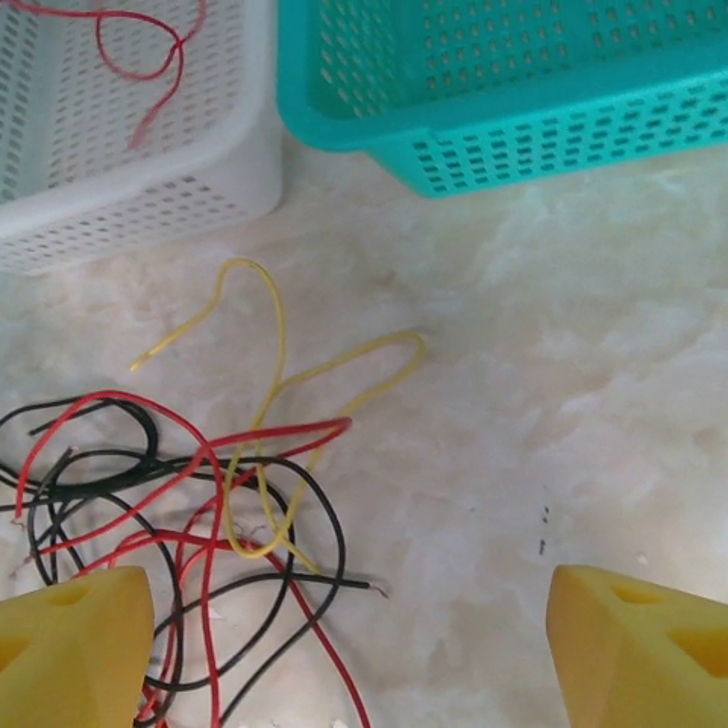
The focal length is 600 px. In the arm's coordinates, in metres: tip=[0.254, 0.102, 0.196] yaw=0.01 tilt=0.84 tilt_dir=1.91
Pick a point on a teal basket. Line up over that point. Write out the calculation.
Teal basket: pixel (464, 122)
Going straight down, the gripper lands at: (490, 580)
Gap right in the picture ≈ 0.017 m (as if seen from straight overhead; perspective puts the point's pixel left of the landing spot)
Gap up in the picture ≈ 0.154 m
Picture right, in the arm's axes = (cos(yaw), sin(yaw)) = (cos(0.01), sin(0.01)) = (1.000, 0.010)
Picture up, in the arm's axes = (-sin(yaw), cos(yaw)) = (-0.010, 1.000)
Move = gap right × picture right + gap up × picture up = 0.017 × (1.000, 0.010) + 0.154 × (-0.010, 1.000) = (0.015, 0.154) m
New position = tip + move = (0.254, 0.102) + (0.015, 0.154) = (0.269, 0.256) m
Distance to move = √(0.015² + 0.154²) = 0.155 m
Lined up before moving (within 0.02 m)? 0.155 ≥ 0.02, so no
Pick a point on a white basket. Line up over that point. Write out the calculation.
White basket: pixel (0, 166)
Going straight down, the gripper lands at: (490, 580)
Gap right in the picture ≈ -0.300 m
Gap up in the picture ≈ 0.268 m
Picture right, in the arm's axes = (cos(yaw), sin(yaw)) = (cos(0.01), sin(0.01)) = (1.000, 0.010)
Picture up, in the arm's axes = (-sin(yaw), cos(yaw)) = (-0.010, 1.000)
Move = gap right × picture right + gap up × picture up = -0.300 × (1.000, 0.010) + 0.268 × (-0.010, 1.000) = (-0.303, 0.265) m
New position = tip + move = (0.254, 0.102) + (-0.303, 0.265) = (-0.049, 0.367) m
Distance to move = √((-0.303)² + 0.265²) = 0.403 m
Lined up before moving (within 0.02 m)? 0.403 ≥ 0.02, so no
